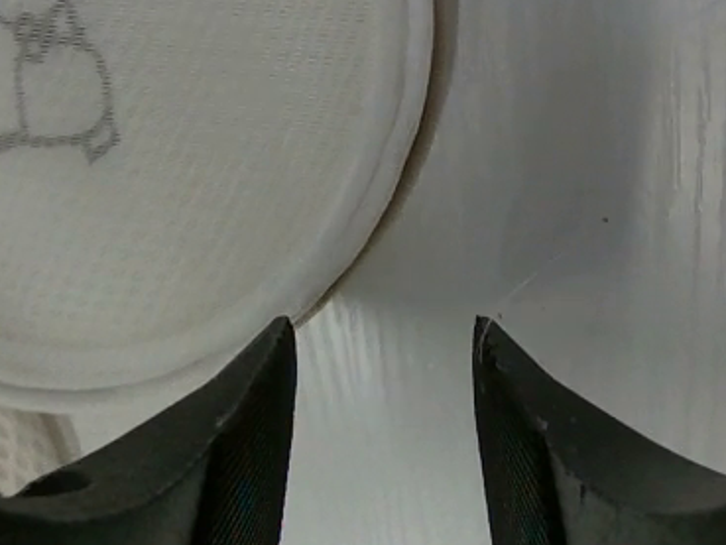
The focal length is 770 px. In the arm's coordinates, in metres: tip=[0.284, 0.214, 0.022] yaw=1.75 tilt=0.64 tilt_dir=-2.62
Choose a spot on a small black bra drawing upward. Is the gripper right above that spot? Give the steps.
Small black bra drawing upward: pixel (61, 52)
Spot straight below the gripper: (398, 311)
Error right in the picture ≈ -0.074 m
Error up in the picture ≈ 0.054 m
Picture right, in the arm's axes = (cos(yaw), sin(yaw)) = (cos(1.75), sin(1.75)) = (-0.178, 0.984)
Picture up, in the arm's axes = (-sin(yaw), cos(yaw)) = (-0.984, -0.178)
Move = error right × picture right + error up × picture up = -0.074 × (-0.178, 0.984) + 0.054 × (-0.984, -0.178) = (-0.040, -0.082) m
New position = tip + move = (0.284, 0.214) + (-0.040, -0.082) = (0.244, 0.132) m
Distance to move = √((-0.040)² + (-0.082)²) = 0.091 m
Lined up (within 0.02 m)? 0.091 ≥ 0.02, so no
